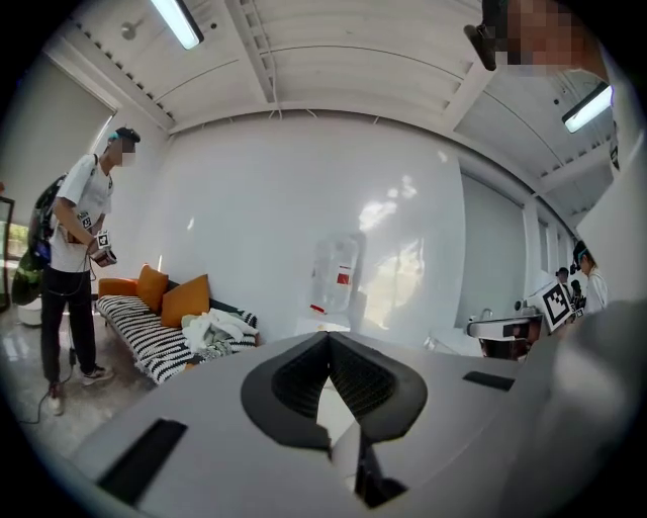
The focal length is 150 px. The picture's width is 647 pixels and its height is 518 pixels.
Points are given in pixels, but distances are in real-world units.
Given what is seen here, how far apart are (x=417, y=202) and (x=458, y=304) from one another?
3.103ft

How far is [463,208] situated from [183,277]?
2779mm

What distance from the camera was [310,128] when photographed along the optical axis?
126.4 cm

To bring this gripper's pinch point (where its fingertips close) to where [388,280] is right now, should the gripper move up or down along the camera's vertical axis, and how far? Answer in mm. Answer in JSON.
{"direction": "down", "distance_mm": 116}

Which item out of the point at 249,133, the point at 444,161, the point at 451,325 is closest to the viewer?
the point at 451,325

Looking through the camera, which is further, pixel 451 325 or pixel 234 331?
pixel 451 325

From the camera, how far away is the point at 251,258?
1167 millimetres

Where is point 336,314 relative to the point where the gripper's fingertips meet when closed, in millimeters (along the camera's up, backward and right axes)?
(-278, -764, 63)

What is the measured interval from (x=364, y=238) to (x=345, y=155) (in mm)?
783

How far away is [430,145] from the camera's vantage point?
1.183 m

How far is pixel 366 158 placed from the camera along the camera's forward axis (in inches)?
47.07

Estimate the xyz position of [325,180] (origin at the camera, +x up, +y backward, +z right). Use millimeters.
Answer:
(650, -1194, 7)

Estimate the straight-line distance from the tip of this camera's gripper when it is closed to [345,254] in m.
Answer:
0.786

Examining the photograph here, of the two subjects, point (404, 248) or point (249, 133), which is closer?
point (404, 248)

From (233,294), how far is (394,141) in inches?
80.91

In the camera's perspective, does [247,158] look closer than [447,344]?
No

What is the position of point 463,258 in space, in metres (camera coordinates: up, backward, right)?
(-0.001, -1.071, 1.225)

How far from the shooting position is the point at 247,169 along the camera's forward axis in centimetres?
125.6

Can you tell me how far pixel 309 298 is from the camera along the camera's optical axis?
0.899 metres

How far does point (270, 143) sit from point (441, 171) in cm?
170.8

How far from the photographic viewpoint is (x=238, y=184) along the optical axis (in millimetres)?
1245

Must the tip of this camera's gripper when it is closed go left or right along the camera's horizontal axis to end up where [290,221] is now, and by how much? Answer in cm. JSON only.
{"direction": "left", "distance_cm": 27.4}

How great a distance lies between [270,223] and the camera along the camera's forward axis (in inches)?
46.70

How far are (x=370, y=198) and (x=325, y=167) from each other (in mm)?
480

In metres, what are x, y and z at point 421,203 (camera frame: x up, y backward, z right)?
(0.464, -1.132, 0.822)

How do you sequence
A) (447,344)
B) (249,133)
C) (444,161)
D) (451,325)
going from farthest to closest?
1. (249,133)
2. (444,161)
3. (451,325)
4. (447,344)

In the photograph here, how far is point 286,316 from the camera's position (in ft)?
3.635
